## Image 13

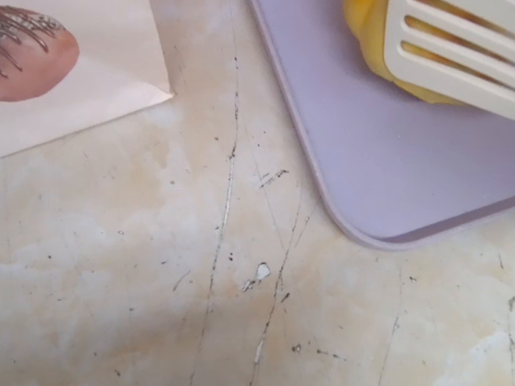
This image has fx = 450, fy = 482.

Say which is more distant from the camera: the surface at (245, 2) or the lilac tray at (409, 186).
The surface at (245, 2)
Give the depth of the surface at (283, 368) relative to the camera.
19.1 cm
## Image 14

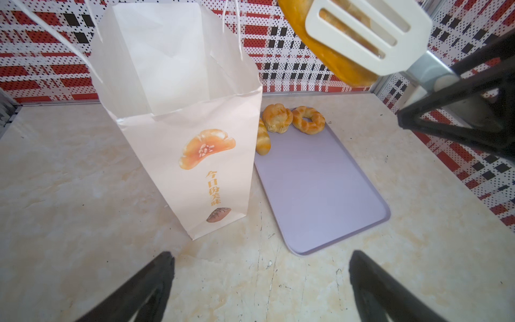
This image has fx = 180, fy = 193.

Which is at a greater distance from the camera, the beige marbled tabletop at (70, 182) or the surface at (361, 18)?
The beige marbled tabletop at (70, 182)
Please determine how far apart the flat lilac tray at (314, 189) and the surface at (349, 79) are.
29.1 cm
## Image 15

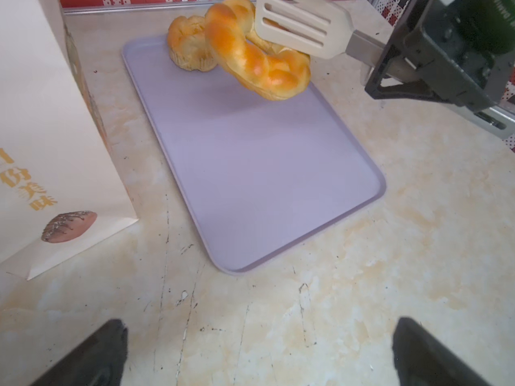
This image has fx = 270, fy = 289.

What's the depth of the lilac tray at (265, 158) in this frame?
37.6 cm
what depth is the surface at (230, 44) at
20.7 cm
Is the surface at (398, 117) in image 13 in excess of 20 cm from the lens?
Yes
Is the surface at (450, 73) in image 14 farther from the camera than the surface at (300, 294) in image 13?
No
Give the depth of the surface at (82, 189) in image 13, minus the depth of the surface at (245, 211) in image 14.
-12.5 cm
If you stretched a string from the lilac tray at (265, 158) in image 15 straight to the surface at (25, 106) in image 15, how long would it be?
26.7 cm
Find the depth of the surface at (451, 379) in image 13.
19.0 cm
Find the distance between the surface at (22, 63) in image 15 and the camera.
12.9 cm
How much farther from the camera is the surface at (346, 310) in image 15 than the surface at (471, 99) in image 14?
17.8 cm
